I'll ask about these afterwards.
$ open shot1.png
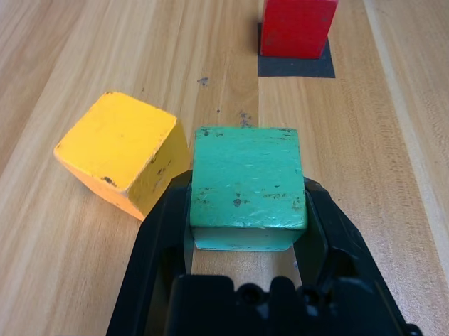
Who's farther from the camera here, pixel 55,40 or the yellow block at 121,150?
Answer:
Pixel 55,40
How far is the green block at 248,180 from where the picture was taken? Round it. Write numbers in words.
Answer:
Four inches
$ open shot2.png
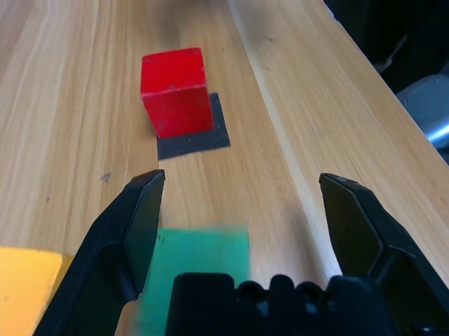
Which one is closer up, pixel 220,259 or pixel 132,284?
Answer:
Pixel 132,284
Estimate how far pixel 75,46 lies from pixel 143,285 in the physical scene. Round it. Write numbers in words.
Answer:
Eleven inches
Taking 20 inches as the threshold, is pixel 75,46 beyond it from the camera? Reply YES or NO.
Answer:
NO
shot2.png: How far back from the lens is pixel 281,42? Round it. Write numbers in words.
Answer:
Ten inches
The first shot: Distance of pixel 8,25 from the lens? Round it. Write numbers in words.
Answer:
Nine inches
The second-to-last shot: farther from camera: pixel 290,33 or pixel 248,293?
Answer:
Pixel 290,33
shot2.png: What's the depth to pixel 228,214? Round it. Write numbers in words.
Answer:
Six inches
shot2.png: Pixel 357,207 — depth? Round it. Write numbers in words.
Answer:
Four inches
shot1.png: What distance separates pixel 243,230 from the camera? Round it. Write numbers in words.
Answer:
Four inches
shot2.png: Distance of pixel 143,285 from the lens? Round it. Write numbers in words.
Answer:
Four inches
